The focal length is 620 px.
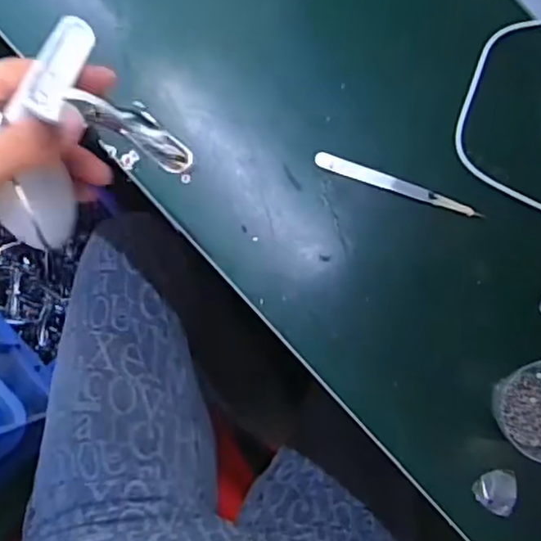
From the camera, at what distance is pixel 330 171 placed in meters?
0.447

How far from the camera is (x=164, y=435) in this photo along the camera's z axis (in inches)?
22.95

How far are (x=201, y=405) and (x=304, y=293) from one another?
0.806 feet

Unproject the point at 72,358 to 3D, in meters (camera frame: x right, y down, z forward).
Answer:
(-0.192, 0.087, 0.608)

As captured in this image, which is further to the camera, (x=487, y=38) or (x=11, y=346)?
(x=11, y=346)

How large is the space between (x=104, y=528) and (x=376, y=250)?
1.082 feet

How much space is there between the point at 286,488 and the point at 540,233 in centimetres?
36.0

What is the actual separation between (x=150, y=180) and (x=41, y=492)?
32.0 cm

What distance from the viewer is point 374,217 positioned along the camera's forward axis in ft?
1.468

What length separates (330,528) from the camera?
57.4cm

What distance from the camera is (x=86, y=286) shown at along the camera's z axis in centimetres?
65.5

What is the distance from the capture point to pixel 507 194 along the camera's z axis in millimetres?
450

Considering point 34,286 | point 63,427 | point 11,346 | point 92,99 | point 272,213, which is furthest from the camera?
point 34,286

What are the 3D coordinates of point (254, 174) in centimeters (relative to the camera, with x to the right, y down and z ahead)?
(-1.1, -6.7, 44.4)

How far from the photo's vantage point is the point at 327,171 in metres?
0.447

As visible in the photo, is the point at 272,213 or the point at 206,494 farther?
the point at 206,494

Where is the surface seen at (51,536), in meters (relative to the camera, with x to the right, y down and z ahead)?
(-0.189, 0.231, 0.536)

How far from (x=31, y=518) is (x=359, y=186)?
16.47 inches

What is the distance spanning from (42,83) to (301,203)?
194 millimetres

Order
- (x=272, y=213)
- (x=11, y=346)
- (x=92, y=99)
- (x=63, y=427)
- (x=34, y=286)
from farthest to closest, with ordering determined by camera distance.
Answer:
(x=34, y=286) > (x=11, y=346) > (x=63, y=427) > (x=272, y=213) > (x=92, y=99)

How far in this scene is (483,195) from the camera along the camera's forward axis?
44.8cm

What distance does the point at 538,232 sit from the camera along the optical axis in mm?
444

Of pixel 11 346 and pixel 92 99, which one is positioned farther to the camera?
pixel 11 346
